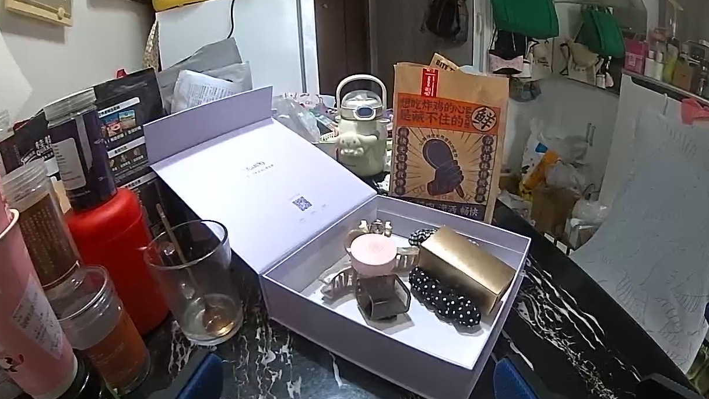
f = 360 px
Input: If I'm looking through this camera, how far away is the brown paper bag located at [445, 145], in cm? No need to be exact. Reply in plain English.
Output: Relative to the camera, the brown paper bag located at [445, 145] sits at a depth of 46cm.
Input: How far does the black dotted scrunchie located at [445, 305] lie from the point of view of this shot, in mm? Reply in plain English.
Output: Looking through the camera, the black dotted scrunchie located at [445, 305] is about 362mm away.
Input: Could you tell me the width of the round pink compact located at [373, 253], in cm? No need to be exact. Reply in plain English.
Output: The round pink compact located at [373, 253] has a width of 5cm.
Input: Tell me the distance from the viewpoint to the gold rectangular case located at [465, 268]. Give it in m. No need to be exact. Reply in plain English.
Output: The camera sees the gold rectangular case located at [465, 268] at a depth of 0.36m.
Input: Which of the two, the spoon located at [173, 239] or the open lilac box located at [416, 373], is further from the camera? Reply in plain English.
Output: Seen from the camera, of the spoon located at [173, 239] and the open lilac box located at [416, 373] the further one is the spoon.
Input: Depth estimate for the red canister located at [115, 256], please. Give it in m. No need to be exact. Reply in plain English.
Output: Seen from the camera, the red canister located at [115, 256] lies at a depth of 0.30m.
